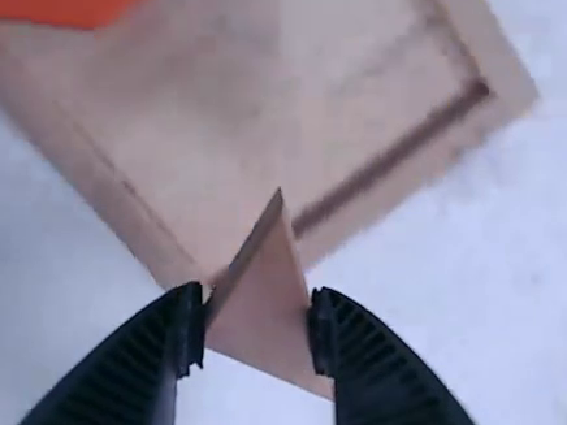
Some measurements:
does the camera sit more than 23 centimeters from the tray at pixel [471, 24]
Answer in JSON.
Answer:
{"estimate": false}
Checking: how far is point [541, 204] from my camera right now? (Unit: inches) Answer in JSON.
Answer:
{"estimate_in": 7.2}
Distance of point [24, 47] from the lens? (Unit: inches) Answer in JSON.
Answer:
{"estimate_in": 6.4}
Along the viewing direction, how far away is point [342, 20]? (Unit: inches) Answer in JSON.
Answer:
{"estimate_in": 6.4}
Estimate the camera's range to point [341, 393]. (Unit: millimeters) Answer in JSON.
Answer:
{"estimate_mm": 95}
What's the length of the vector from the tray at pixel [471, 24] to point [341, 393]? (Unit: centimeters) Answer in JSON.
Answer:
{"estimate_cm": 11.5}
